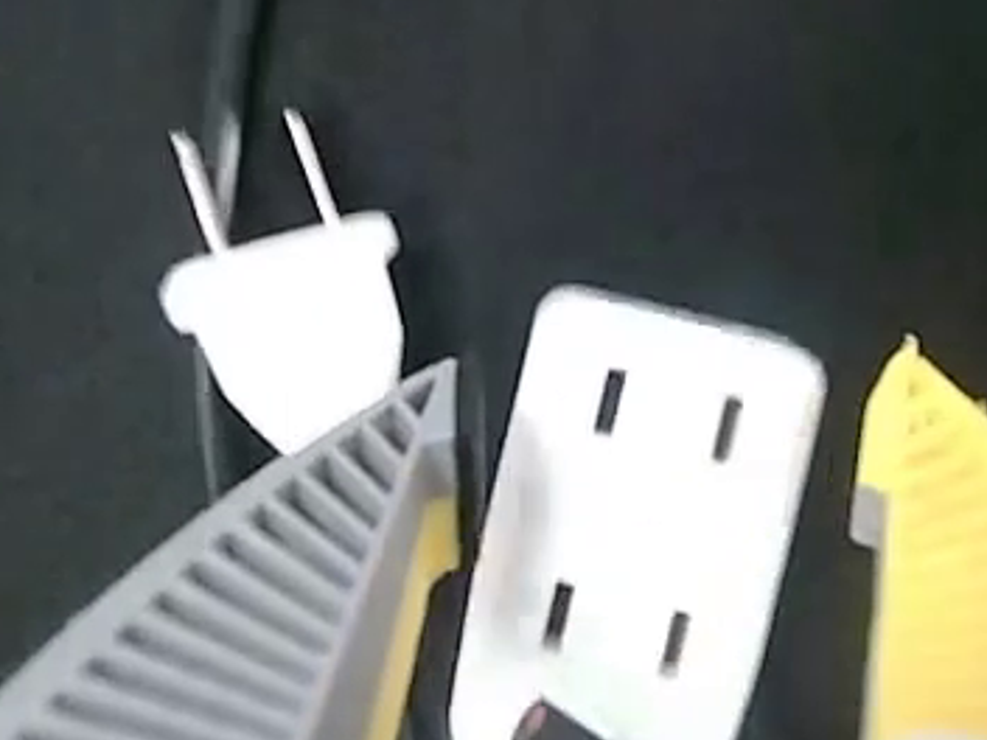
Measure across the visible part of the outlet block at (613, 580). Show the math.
Physical span ≈ 3.2 cm
Edge pixels: (480, 549), (772, 619)
Apparent span = sqrt((772 - 480)^2 + (619 - 549)^2) = 300 px
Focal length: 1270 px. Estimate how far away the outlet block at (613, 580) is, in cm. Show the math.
Depth = focal length * physical span / apparent span = 1270 * 3.2 / 300 = 13.5 cm
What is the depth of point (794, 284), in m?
0.139
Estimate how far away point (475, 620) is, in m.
0.136
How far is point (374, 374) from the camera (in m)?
0.131
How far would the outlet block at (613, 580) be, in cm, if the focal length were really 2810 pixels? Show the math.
Depth = focal length * physical span / apparent span = 2810 * 3.2 / 300 = 30.0 cm
